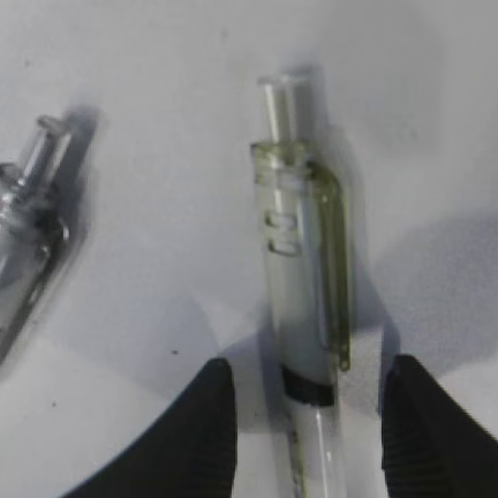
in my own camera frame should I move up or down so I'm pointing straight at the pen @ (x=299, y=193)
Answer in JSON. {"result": "up"}
